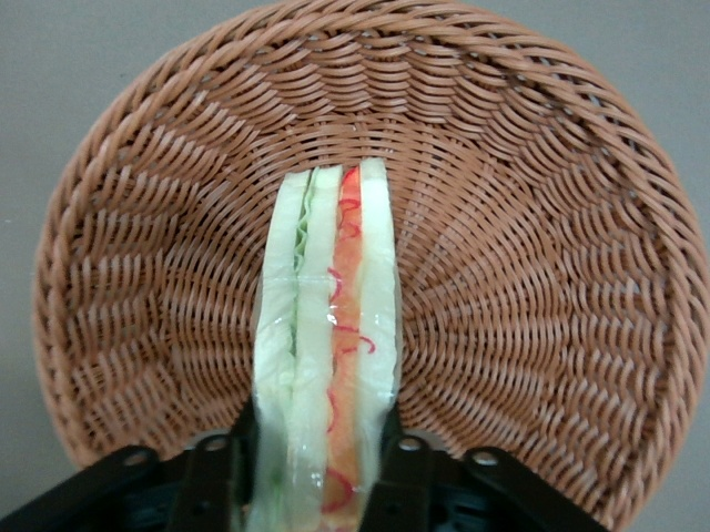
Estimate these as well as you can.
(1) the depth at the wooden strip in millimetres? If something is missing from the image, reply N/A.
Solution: N/A
(2) How far off is the basket at <531, 278> from whoever took this picture in millimetres? If something is missing from the image, reply N/A.
Solution: 219 mm
(3) Which has the larger depth value, the sandwich or pixel <493, 191>? If something is missing from the image, reply N/A.
Solution: Pixel <493, 191>
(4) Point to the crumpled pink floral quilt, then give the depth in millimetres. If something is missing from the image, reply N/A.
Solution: N/A
